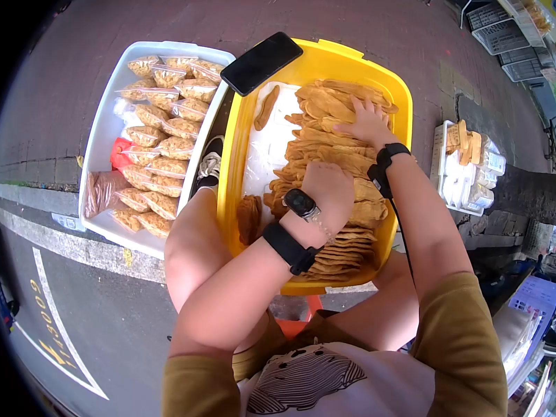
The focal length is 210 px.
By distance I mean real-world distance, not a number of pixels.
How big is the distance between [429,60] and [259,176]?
3.417 feet

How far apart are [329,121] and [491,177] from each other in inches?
34.33

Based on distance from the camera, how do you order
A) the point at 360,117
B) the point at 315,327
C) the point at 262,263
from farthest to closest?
the point at 315,327, the point at 360,117, the point at 262,263

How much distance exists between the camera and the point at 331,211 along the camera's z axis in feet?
0.723

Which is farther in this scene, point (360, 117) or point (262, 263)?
point (360, 117)

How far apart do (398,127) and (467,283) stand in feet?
1.419

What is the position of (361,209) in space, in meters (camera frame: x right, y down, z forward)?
(0.193, 0.003, 0.471)

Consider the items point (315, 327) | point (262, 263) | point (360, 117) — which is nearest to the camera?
point (262, 263)

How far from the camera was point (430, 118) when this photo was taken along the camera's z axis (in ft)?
2.390

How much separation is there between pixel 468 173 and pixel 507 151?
0.902 metres

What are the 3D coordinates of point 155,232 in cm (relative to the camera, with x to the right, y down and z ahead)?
(-36.6, 6.5, 55.6)

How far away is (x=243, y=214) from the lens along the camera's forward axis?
0.544 meters

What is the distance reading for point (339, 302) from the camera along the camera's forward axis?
102.2 centimetres

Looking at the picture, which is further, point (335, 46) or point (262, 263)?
point (335, 46)

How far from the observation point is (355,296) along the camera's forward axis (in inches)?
39.80

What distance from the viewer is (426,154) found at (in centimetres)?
75.6

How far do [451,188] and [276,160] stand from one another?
71.2 centimetres

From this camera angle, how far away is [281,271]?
0.212 meters

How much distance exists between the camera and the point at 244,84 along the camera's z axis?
35.5 centimetres

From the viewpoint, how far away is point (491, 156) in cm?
53.2

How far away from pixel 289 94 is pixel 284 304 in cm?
90.4

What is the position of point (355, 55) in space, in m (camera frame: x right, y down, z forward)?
(0.165, -0.368, 0.386)
